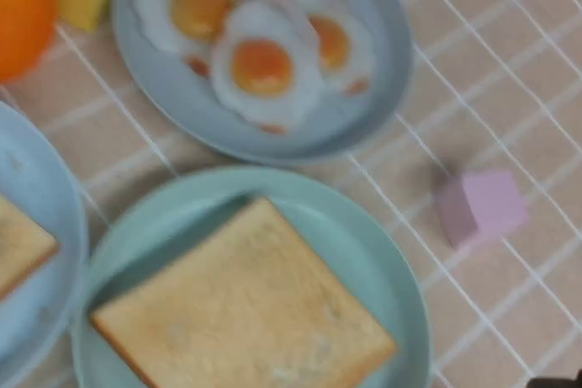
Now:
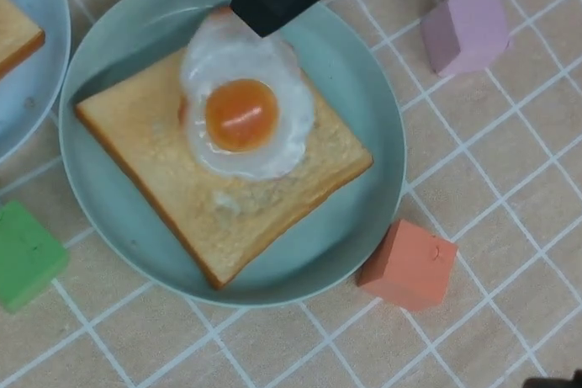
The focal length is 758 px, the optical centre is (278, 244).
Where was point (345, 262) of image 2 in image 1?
out of view
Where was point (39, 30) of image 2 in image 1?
[54, 240]
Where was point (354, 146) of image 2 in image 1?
[376, 332]
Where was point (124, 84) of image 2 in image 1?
[138, 289]
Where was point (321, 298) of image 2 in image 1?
out of view
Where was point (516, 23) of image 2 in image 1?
[528, 191]
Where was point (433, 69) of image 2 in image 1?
[450, 243]
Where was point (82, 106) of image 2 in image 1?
[96, 314]
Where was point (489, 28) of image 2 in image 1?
[503, 203]
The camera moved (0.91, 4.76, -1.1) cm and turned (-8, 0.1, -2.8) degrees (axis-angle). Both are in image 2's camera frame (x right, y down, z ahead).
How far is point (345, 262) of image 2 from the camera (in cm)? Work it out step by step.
Match in image 1: out of view, so can't triangulate
Depth ≈ 40.8 cm
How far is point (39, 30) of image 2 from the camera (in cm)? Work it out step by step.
Match in image 1: (54, 240)
Lens distortion: small
Corrected for the turn = (54, 240) rotated by (8, -0.1, 2.8) degrees = (53, 122)
Disparity in y = 122 - 30 = 92 px
Pixels from centre = 122 - 244 = -122 px
Depth = (focal length · move down - pixels from centre · move ahead) / disparity = (758 · 4.76 - (-122) · (-1.1)) / 92 = (3608.08 - 134.2) / 92 = 3473.88 / 92 = 37.8 cm
